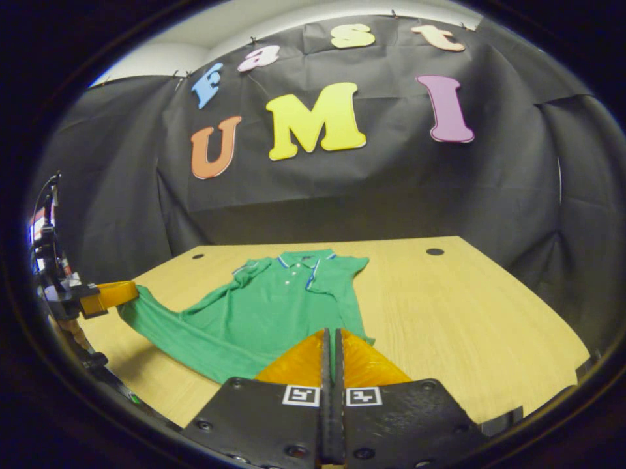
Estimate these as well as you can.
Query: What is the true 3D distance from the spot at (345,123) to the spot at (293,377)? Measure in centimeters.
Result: About 73.5 cm.
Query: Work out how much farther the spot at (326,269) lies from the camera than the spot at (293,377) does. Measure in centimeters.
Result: About 43.7 cm.
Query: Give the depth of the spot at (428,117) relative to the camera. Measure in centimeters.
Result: About 48.4 cm.
